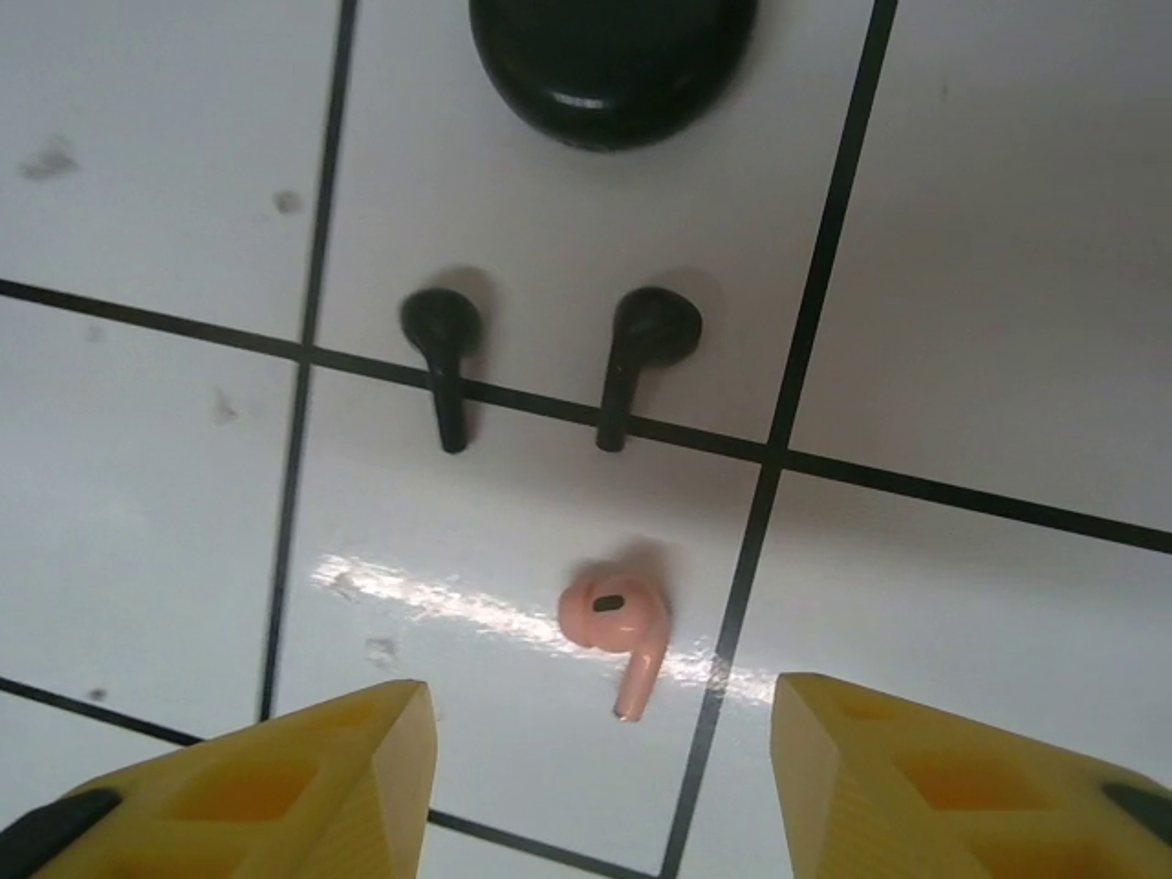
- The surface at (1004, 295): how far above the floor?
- It's 0.0cm up.
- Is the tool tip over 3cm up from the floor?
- yes
